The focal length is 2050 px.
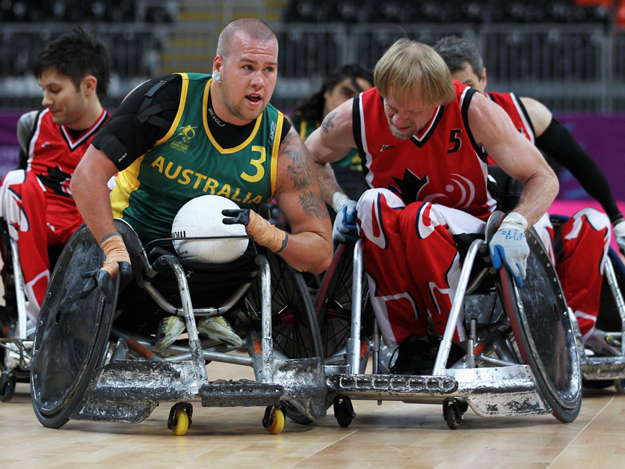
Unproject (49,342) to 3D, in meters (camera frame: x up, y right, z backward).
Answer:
(-0.41, -1.00, -7.84)

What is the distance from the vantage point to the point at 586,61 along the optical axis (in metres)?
28.0

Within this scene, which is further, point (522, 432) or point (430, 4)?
point (430, 4)

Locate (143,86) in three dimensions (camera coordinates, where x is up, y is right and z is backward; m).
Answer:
(0.56, -0.64, -7.79)

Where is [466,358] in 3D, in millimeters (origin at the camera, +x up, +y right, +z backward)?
(-467, 578, -7715)

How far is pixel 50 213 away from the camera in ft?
33.1

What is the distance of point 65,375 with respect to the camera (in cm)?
754

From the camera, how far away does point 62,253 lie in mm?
8226

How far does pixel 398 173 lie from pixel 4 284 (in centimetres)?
260

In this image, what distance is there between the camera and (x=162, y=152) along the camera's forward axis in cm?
781

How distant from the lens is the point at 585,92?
28.2 meters

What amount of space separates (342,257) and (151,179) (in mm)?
1046

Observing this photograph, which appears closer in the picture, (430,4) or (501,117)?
(501,117)

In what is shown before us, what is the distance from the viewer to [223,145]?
7.87 metres

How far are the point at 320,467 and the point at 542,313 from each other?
218cm

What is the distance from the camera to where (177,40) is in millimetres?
32905

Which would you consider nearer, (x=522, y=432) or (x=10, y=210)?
(x=522, y=432)

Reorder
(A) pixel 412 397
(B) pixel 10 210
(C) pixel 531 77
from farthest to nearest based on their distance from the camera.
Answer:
(C) pixel 531 77 → (B) pixel 10 210 → (A) pixel 412 397

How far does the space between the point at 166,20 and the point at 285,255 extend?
85.1ft

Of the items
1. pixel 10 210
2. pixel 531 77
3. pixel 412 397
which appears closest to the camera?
pixel 412 397

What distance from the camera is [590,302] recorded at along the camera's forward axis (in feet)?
31.3

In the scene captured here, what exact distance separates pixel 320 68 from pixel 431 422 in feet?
68.7

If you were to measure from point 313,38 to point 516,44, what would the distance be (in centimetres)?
287
